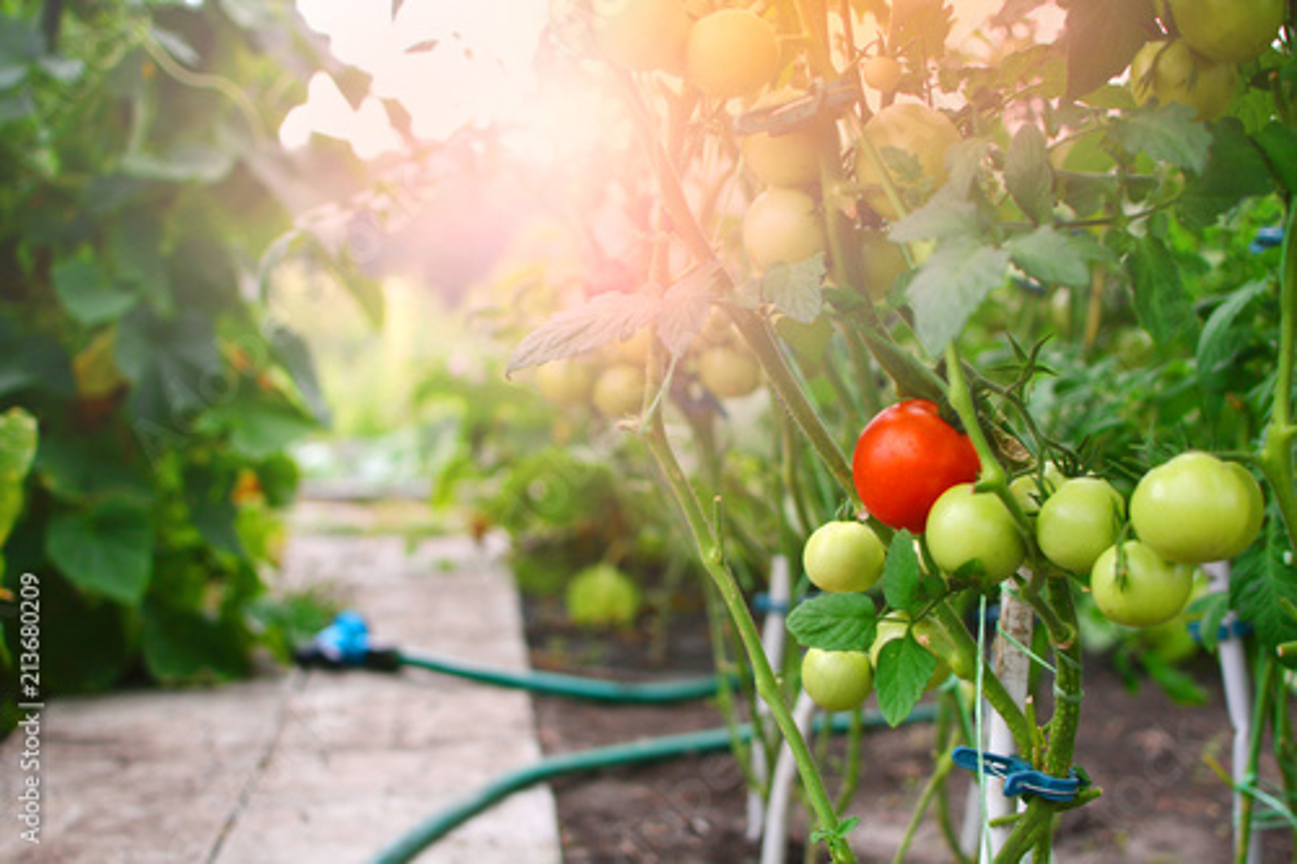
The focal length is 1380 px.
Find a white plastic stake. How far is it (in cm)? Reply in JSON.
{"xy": [776, 657], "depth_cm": 131.5}
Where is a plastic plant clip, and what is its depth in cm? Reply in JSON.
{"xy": [1020, 774], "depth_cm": 67.9}
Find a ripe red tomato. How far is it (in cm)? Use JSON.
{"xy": [909, 463], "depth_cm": 64.9}
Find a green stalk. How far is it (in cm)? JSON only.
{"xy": [750, 642], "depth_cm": 72.8}
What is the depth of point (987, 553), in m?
0.602
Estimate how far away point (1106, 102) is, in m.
0.652
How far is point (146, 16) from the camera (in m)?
1.745
